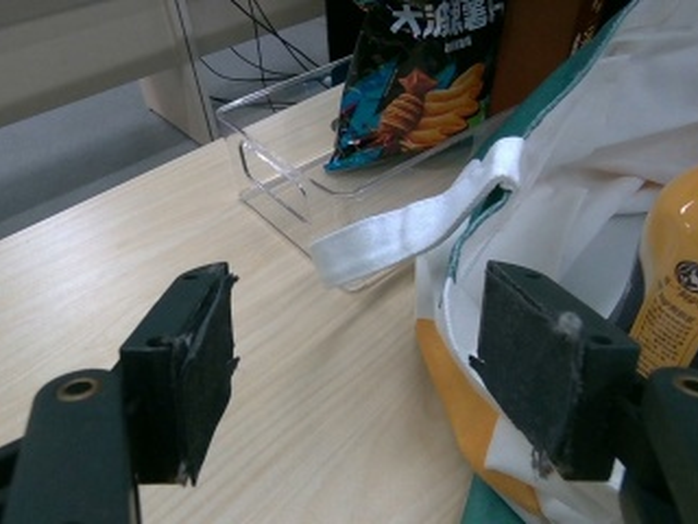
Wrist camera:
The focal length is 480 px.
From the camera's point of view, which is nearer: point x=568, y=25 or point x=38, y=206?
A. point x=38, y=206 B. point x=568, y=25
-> B. point x=568, y=25
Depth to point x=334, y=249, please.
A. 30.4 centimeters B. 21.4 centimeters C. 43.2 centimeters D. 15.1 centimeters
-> B. 21.4 centimeters
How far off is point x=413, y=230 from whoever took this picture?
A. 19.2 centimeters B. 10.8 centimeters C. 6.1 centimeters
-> A. 19.2 centimeters
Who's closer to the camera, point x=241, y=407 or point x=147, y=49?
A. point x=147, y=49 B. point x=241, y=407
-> B. point x=241, y=407
